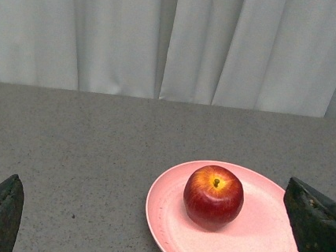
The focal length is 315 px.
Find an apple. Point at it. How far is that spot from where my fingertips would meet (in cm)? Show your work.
Where the fingertips would meet: pixel (154, 185), depth ~ 10.2 cm
Apple: pixel (212, 196), depth ~ 40.2 cm
Forward = object depth - fingertip depth = 40.2 - 10.2 = 30.0 cm
Right of the fingertips ~ 10.6 cm
Down from the fingertips ~ 6.8 cm
Straight-line distance = sqrt(forward**2 + right**2 + down**2) = sqrt(30.0**2 + 10.6**2 + 6.8**2) = 32.5 cm
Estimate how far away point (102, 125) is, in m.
0.650
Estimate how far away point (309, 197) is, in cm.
8.7
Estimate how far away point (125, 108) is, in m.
0.715
